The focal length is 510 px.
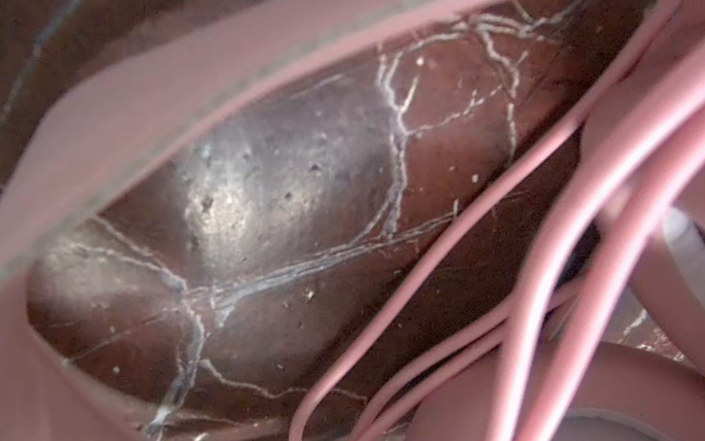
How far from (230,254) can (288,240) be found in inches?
0.56

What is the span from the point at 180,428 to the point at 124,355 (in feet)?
0.10

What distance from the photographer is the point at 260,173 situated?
0.354ft

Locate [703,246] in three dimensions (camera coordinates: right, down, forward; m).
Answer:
(0.084, 0.007, 0.139)

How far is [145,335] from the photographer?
11.5 centimetres

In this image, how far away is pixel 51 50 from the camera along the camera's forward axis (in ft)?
0.27

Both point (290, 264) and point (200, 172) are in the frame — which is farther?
point (290, 264)

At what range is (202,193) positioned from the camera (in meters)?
0.10

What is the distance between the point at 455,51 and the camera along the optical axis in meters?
0.12

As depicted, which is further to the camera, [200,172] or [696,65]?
[200,172]

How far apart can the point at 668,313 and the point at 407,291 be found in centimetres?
6.5

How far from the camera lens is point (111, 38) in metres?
0.08

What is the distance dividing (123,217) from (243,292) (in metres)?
0.03

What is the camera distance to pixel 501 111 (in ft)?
0.42

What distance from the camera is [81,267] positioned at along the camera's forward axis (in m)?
0.10

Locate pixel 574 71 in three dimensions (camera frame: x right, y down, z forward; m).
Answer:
(0.049, -0.031, 0.130)

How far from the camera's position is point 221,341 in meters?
0.12

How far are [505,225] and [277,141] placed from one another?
0.07 metres

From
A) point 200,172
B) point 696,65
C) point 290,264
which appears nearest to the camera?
point 696,65

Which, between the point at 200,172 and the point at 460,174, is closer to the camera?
the point at 200,172

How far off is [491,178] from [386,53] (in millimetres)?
45

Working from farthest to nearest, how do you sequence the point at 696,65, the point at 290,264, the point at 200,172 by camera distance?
the point at 290,264 > the point at 200,172 > the point at 696,65

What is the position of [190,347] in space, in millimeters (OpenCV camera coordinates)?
(-41, 30, 122)
